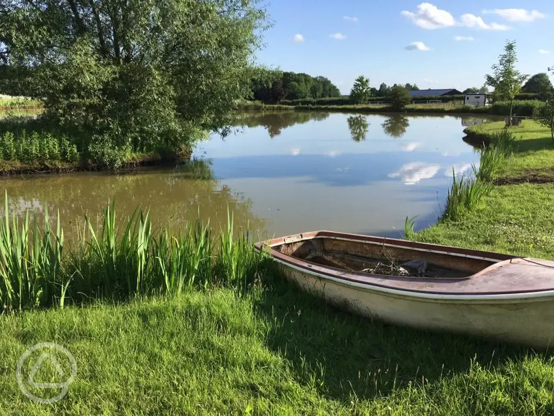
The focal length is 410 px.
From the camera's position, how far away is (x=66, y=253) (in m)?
4.56

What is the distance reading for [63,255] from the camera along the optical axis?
14.2ft

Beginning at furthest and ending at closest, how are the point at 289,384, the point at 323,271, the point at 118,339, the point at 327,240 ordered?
the point at 327,240 > the point at 323,271 > the point at 118,339 > the point at 289,384

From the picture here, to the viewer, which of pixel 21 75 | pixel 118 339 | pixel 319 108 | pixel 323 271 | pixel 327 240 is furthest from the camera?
pixel 319 108

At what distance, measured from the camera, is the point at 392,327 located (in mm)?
3160

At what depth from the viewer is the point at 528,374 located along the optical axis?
2.48m

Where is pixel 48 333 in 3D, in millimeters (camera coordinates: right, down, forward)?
(-1667, 917, 3018)

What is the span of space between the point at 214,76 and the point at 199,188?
4.46 metres

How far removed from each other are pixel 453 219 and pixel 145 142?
415 inches

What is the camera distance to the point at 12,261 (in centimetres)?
351

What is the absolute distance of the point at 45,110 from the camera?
13.4 m

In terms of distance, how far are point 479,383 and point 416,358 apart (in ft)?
1.35

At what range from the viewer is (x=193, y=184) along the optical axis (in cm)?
1190

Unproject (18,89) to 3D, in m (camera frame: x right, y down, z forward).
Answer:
(-7.86, -3.60, 12.59)

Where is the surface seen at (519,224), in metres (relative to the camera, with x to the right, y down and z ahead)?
(3.56, 0.24, 6.07)

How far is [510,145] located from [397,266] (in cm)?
1084

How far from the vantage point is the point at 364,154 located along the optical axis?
1767 cm

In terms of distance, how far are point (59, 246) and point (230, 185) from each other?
8.17 m

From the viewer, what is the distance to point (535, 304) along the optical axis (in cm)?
249

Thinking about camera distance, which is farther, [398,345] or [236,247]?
[236,247]

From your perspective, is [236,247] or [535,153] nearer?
[236,247]

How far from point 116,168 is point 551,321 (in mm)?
13040

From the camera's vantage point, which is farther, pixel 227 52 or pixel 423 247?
pixel 227 52
